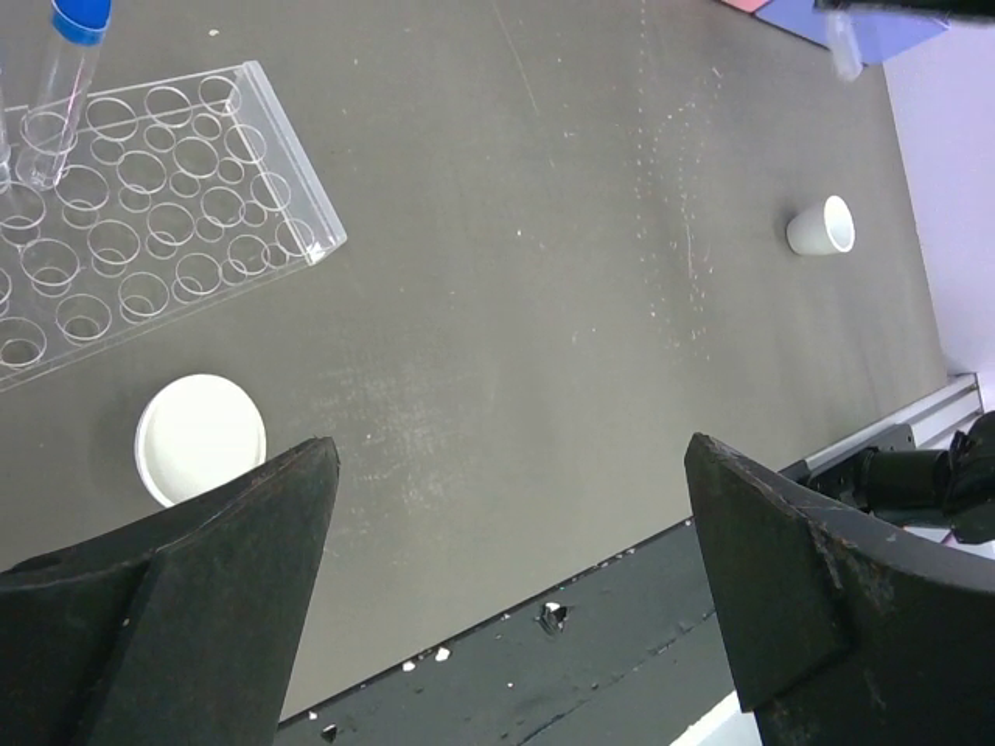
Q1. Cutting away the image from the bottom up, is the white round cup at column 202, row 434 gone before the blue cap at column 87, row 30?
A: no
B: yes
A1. B

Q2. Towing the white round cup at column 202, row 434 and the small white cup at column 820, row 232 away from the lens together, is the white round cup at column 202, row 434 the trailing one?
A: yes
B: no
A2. A

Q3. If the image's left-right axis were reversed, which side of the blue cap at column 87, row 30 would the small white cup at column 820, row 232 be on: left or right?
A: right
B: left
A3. B

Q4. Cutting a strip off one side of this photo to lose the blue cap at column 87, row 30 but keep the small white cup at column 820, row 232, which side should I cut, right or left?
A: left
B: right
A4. A

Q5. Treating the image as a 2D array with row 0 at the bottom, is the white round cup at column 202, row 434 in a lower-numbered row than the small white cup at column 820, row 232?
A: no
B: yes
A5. B

